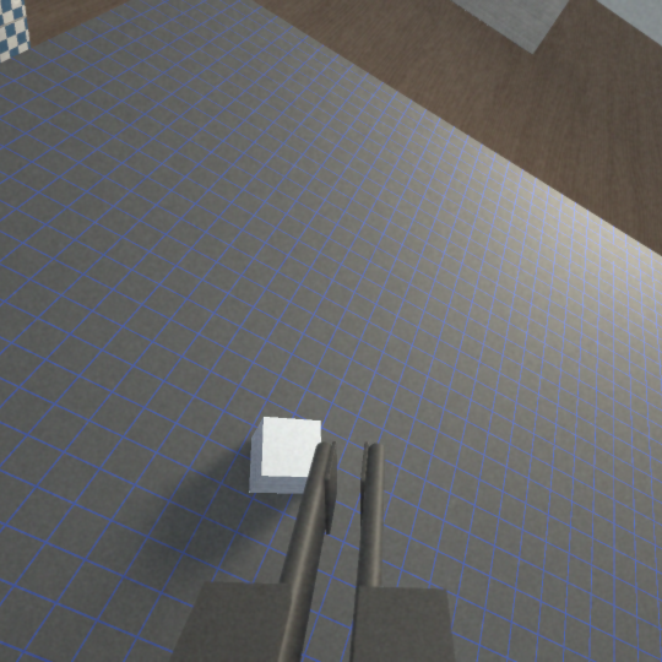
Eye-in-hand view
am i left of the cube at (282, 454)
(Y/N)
N
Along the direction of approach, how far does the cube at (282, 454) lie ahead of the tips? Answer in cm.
Still 9.9 cm.
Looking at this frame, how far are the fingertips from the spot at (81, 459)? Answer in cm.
The gap is 17.3 cm.
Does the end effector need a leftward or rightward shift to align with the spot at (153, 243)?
It's left for the spot at (153, 243).
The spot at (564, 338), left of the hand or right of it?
It's right for the spot at (564, 338).
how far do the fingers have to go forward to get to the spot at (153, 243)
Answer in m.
Approx. 0.200 m.
